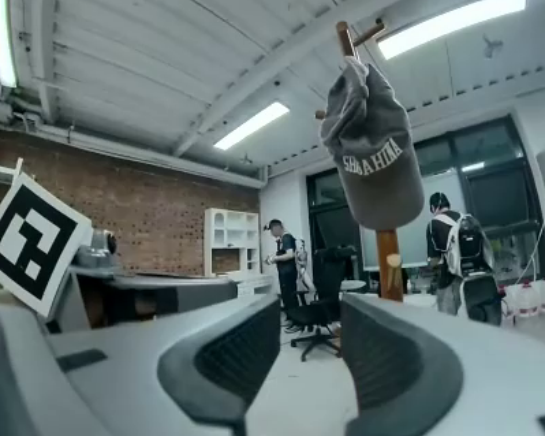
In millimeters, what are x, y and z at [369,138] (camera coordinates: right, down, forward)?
(109, -90, 203)

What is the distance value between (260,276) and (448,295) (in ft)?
8.05

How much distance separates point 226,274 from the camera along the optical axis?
3211 millimetres

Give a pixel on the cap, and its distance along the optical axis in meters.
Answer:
[372, 168], 0.218 meters

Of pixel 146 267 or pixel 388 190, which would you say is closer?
pixel 388 190

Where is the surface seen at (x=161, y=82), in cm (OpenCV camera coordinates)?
(-116.1, -130.1, 172.4)

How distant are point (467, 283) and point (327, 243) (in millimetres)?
2535

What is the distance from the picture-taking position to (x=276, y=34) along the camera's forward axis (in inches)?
49.96

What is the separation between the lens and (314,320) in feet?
6.11

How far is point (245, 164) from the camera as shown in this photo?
369.0 centimetres

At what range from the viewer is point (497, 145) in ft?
5.08

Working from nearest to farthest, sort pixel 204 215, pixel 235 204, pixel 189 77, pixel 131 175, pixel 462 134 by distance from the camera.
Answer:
pixel 189 77 < pixel 462 134 < pixel 131 175 < pixel 204 215 < pixel 235 204

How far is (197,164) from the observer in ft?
9.72

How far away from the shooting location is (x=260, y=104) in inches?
84.32

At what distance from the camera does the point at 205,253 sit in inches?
124.60

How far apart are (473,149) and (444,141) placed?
0.42 meters

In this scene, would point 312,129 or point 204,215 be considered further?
point 204,215

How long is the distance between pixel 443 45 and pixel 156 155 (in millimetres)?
3470
